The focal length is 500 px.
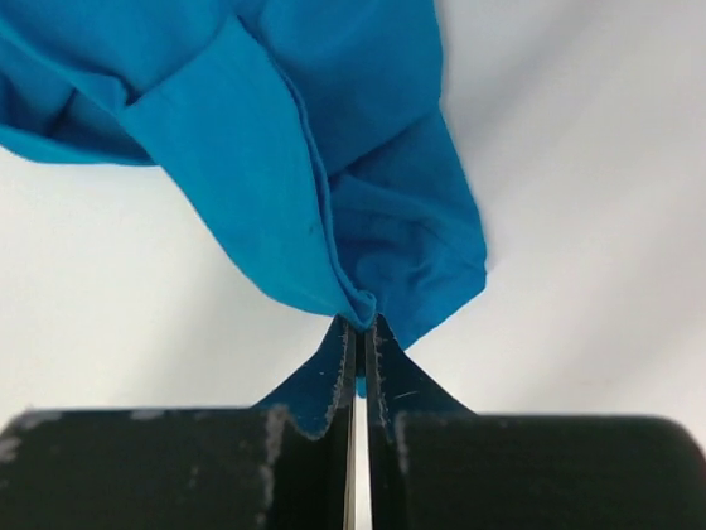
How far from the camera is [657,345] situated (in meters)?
0.25

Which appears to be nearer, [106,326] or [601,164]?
[601,164]

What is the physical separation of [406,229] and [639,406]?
16.1 cm

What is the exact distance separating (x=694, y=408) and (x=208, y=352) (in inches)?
10.64

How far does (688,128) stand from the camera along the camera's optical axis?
8.86 inches

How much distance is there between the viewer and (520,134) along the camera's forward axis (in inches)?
9.28

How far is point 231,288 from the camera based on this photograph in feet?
0.89

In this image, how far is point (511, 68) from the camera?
230 millimetres

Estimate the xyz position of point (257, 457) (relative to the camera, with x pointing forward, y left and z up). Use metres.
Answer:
(0.037, 0.007, -0.014)

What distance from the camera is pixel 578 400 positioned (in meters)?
0.26

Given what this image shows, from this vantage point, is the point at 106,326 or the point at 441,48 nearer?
the point at 441,48

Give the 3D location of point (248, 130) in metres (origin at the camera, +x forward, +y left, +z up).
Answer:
(0.232, 0.048, 0.062)

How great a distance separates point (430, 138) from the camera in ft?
0.80

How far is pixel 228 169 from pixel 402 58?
0.10m

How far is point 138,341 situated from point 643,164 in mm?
285

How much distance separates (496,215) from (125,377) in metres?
0.23

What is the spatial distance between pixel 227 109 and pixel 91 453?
0.717 ft

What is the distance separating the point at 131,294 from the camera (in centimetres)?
28.0

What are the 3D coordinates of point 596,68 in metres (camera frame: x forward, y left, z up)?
(0.224, -0.112, 0.090)

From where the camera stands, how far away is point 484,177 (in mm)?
242
